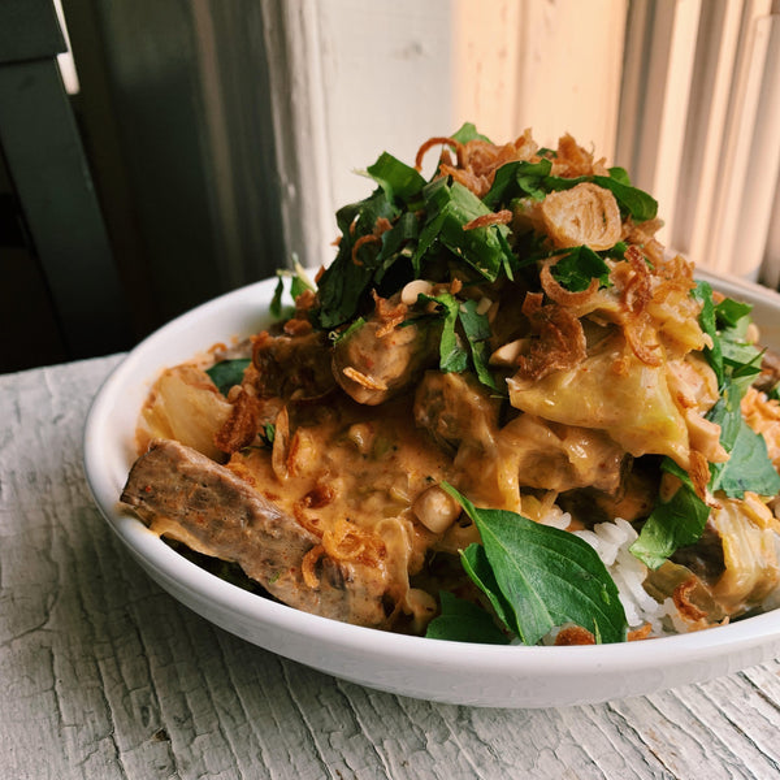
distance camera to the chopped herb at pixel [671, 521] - 33.4 centimetres
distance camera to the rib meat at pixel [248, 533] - 31.2 centimetres
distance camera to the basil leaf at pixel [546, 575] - 31.3 centimetres
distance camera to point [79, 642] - 34.6 centimetres
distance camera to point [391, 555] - 32.2 centimetres
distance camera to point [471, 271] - 34.4 centimetres
